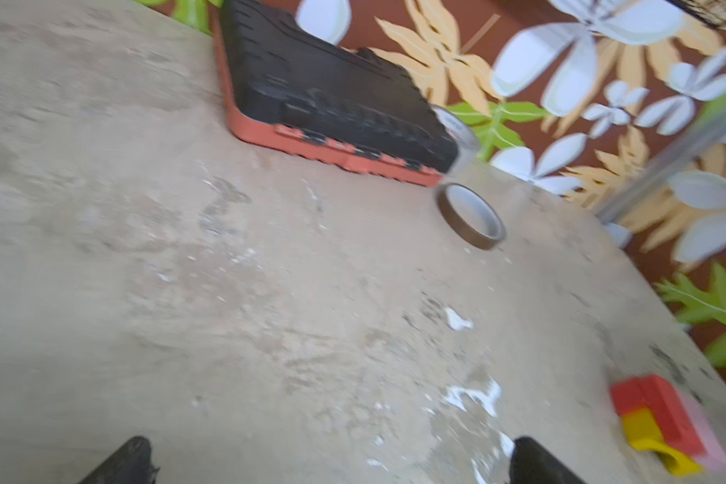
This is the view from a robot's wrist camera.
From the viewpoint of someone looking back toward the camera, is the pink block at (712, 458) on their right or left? left
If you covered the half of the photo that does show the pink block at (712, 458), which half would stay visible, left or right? left
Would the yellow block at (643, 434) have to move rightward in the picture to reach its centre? no
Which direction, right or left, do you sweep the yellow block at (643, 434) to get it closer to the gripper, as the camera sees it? left
